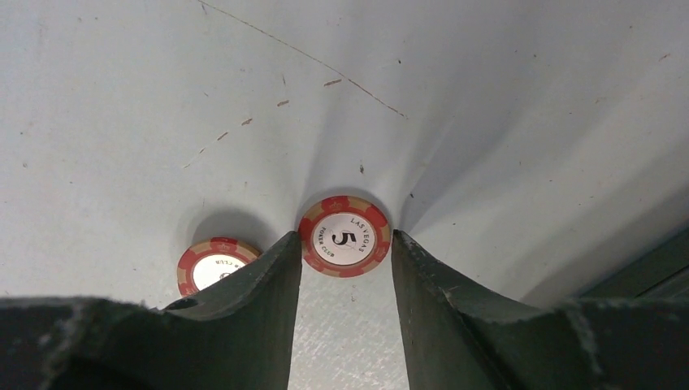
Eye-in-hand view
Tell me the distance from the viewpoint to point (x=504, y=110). about 128 mm
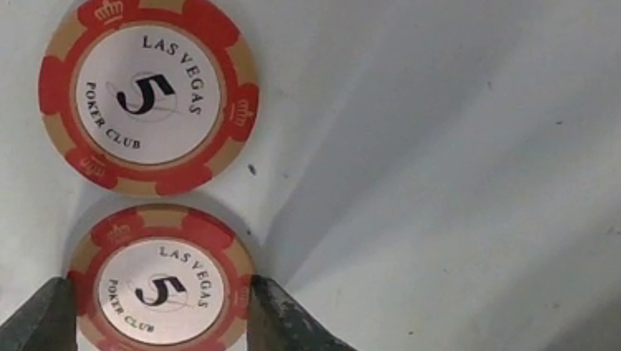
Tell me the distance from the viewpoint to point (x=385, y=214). about 147 mm
